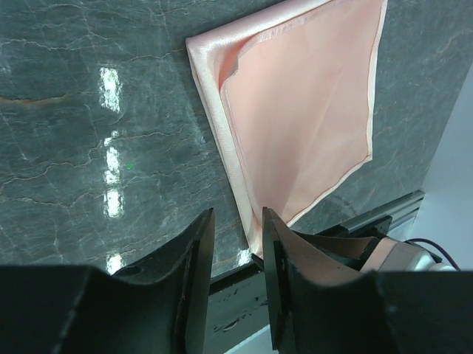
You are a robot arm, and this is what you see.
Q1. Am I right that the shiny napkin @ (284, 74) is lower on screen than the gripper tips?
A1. No.

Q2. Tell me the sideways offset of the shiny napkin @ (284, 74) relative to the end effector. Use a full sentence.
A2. The lateral move that lines the hand up with the shiny napkin @ (284, 74) is 4.2 cm right.

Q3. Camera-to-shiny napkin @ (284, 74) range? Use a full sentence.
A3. The depth of the shiny napkin @ (284, 74) is 26.3 cm.

